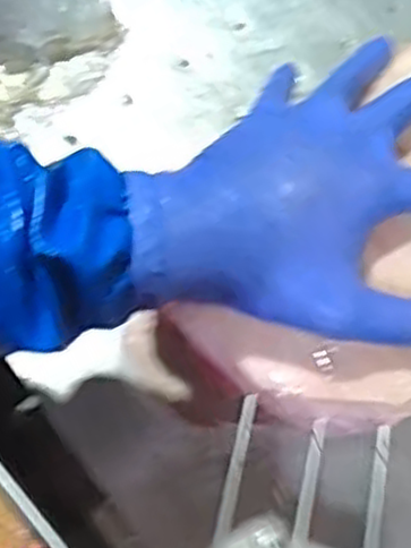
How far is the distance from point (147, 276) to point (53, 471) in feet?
2.843

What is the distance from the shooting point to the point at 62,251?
338 mm

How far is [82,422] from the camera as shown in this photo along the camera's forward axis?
1.792 feet

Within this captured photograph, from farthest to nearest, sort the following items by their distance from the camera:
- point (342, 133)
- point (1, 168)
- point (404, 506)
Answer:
point (404, 506) > point (342, 133) > point (1, 168)

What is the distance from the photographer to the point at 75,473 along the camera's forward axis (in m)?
1.173

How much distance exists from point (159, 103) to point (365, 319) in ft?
0.981

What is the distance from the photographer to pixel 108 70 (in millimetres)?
630

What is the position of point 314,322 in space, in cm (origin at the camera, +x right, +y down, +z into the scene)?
(4.9, 2.1, 38.2)

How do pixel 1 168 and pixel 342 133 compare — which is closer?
pixel 1 168

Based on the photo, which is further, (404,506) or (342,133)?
(404,506)

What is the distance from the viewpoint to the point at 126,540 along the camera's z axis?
3.813 ft

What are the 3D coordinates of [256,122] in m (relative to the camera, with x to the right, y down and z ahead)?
(0.026, -0.076, 0.414)

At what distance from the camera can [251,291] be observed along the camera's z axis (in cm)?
37.6

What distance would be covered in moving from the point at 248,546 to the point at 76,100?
334 mm

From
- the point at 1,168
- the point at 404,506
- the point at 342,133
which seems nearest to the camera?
the point at 1,168

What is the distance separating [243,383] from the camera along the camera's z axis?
0.418 meters

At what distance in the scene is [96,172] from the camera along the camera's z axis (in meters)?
0.378

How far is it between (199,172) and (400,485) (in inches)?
10.02

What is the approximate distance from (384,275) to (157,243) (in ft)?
0.377

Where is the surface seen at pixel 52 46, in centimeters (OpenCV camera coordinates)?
(-11.8, -17.6, 63.2)

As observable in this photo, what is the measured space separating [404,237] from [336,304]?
56 millimetres

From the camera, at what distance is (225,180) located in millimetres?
389
